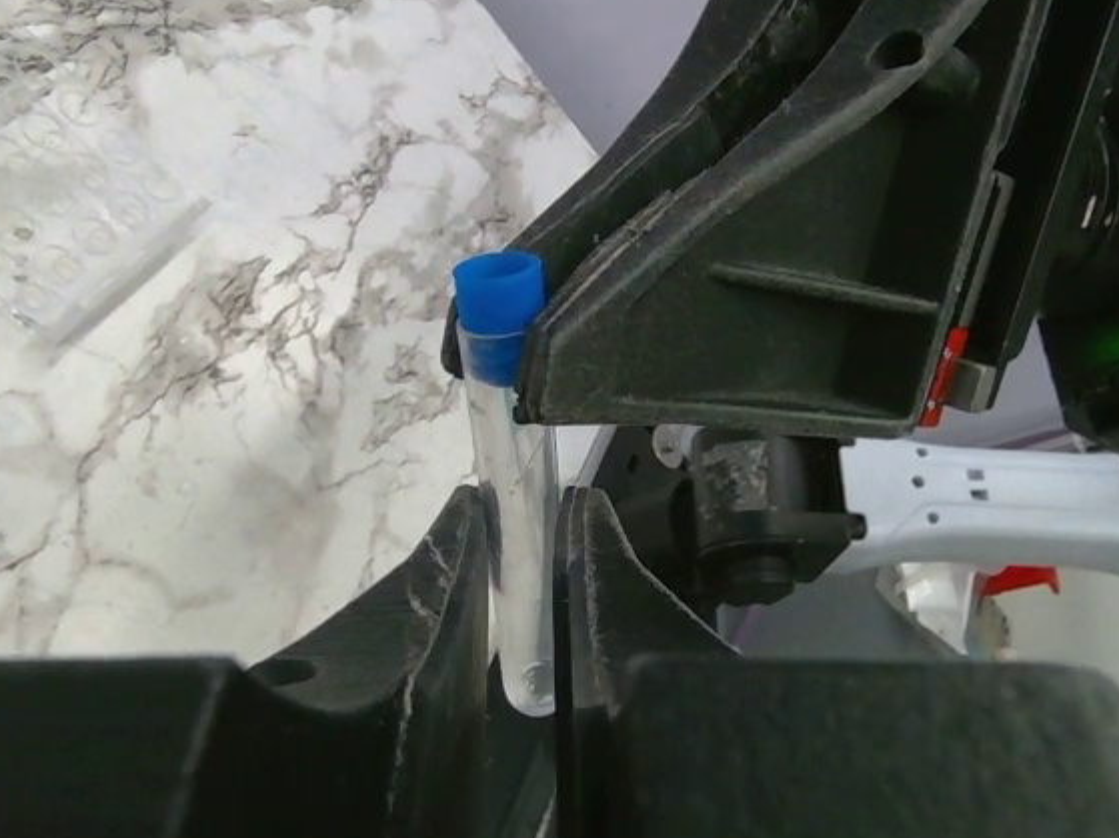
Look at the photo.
Width-wise, the blue cap near <501, 279> comes in at 1 centimetre.
Looking through the camera, the blue cap near <501, 279> is about 12 centimetres away.
Measured end to end, the blue cap near <501, 279> is approximately 2 centimetres.
